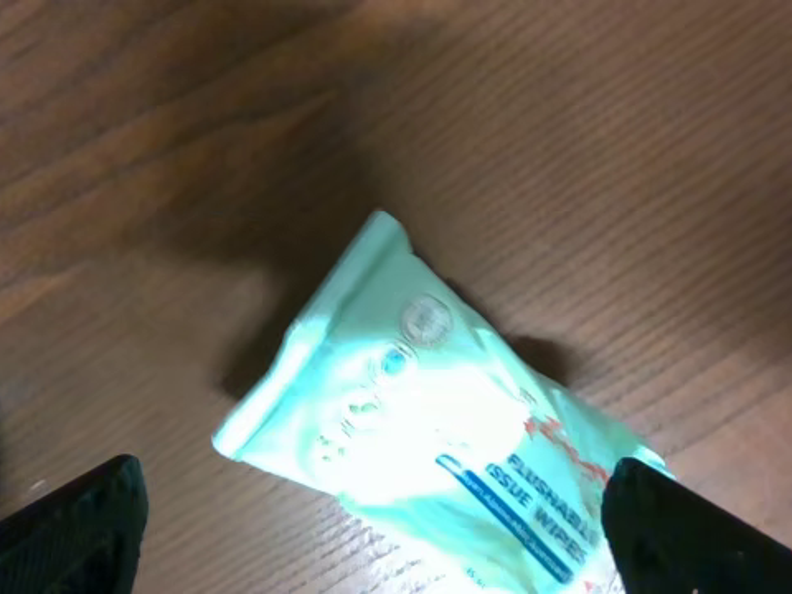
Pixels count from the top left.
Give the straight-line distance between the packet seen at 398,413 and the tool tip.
I estimate 0.063 m.

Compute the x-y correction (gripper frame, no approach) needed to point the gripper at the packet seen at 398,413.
Go 0.009 m right and 0.028 m down.

